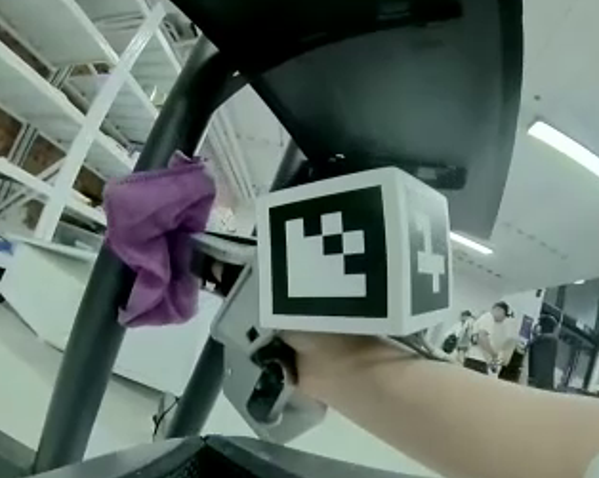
The nearer to the camera, of the surface at (227,126) and the pole near (109,317), is the pole near (109,317).
The image puts the surface at (8,322) at a depth of 65 centimetres.
When the cloth near (157,239) and the surface at (60,120) are compared by distance to the camera, the closer is the cloth near (157,239).
The surface at (168,128) and the surface at (21,208) differ in depth, and the closer of them is the surface at (168,128).
The direct distance between the surface at (168,128) and the surface at (443,463) works out to 31 centimetres.
The range from the camera to the surface at (443,463) is 12 centimetres.
